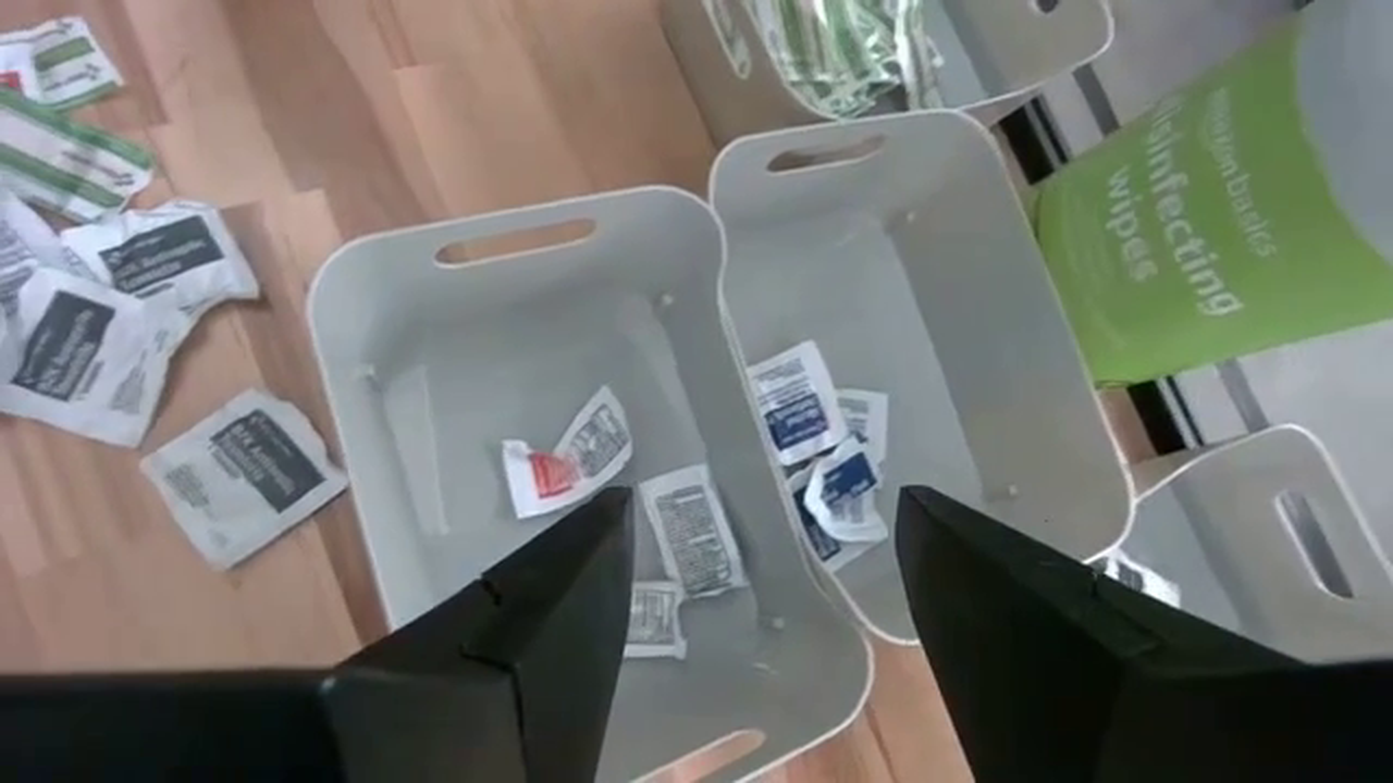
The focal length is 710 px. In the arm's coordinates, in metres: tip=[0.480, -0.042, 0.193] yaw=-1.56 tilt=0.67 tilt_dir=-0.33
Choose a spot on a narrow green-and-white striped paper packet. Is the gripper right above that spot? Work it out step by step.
Narrow green-and-white striped paper packet: pixel (75, 170)
Where the gripper would land: (614, 556)
Error right in the picture: about -0.209 m
Error up in the picture: about 0.136 m
Picture right, in the arm's axes = (cos(yaw), sin(yaw)) = (cos(-1.56), sin(-1.56)) = (0.011, -1.000)
Picture up, in the arm's axes = (-sin(yaw), cos(yaw)) = (1.000, 0.011)
Move = error right * picture right + error up * picture up = -0.209 * (0.011, -1.000) + 0.136 * (1.000, 0.011) = (0.134, 0.210) m
Target = tip + move = (0.480, -0.042) + (0.134, 0.210) = (0.614, 0.168) m
Distance to move = sqrt(0.134^2 + 0.210^2) = 0.249 m
Lined up (within 0.02 m)? 0.249 >= 0.02, so no
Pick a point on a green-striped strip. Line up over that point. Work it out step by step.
Green-striped strip: pixel (35, 112)
Where the gripper would land: (614, 556)
Error right in the picture: about -0.223 m
Error up in the picture: about 0.157 m
Picture right, in the arm's axes = (cos(yaw), sin(yaw)) = (cos(-1.56), sin(-1.56)) = (0.011, -1.000)
Picture up, in the arm's axes = (-sin(yaw), cos(yaw)) = (1.000, 0.011)
Move = error right * picture right + error up * picture up = -0.223 * (0.011, -1.000) + 0.157 * (1.000, 0.011) = (0.155, 0.225) m
Target = tip + move = (0.480, -0.042) + (0.155, 0.225) = (0.635, 0.183) m
Distance to move = sqrt(0.155^2 + 0.225^2) = 0.273 m
Lined up to begin with (within 0.02 m)? 0.273 >= 0.02, so no
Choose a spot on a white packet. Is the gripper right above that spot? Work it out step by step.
White packet: pixel (244, 475)
Where the gripper would land: (614, 556)
Error right in the picture: about -0.139 m
Error up in the picture: about 0.027 m
Picture right, in the arm's axes = (cos(yaw), sin(yaw)) = (cos(-1.56), sin(-1.56)) = (0.011, -1.000)
Picture up, in the arm's axes = (-sin(yaw), cos(yaw)) = (1.000, 0.011)
Move = error right * picture right + error up * picture up = -0.139 * (0.011, -1.000) + 0.027 * (1.000, 0.011) = (0.025, 0.139) m
Target = tip + move = (0.480, -0.042) + (0.025, 0.139) = (0.505, 0.097) m
Distance to move = sqrt(0.025^2 + 0.139^2) = 0.141 m
Lined up (within 0.02 m)? 0.141 >= 0.02, so no
